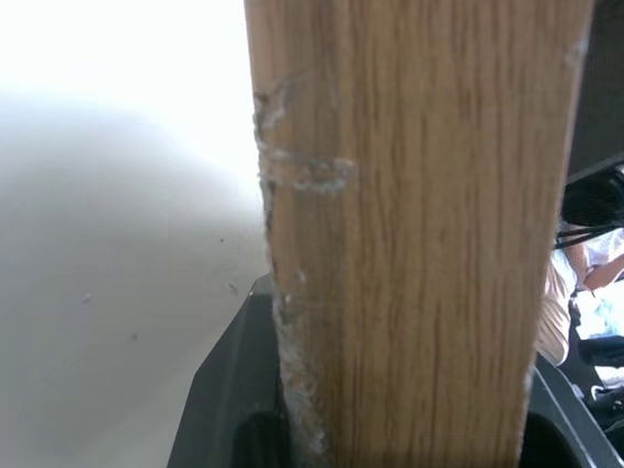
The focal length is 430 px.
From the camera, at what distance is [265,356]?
0.218 ft

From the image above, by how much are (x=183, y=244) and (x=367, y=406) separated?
0.10 m

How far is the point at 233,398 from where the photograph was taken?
6.2 centimetres

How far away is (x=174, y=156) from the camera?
154 mm

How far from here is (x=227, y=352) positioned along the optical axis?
6.8 centimetres

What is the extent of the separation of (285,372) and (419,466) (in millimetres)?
23

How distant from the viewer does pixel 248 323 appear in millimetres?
72

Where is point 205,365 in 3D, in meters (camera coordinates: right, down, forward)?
(-0.017, 0.021, 0.067)

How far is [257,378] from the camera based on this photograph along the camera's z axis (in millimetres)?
64

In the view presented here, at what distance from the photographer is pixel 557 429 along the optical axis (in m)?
0.06

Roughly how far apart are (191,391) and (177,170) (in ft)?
0.34

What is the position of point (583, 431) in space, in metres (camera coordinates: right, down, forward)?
(0.040, 0.029, 0.062)

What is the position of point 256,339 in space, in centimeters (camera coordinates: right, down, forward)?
(-0.9, 1.7, 6.9)

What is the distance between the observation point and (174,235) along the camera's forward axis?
13.9 centimetres

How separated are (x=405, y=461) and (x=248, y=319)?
3.2 cm

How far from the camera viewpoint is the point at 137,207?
135 millimetres
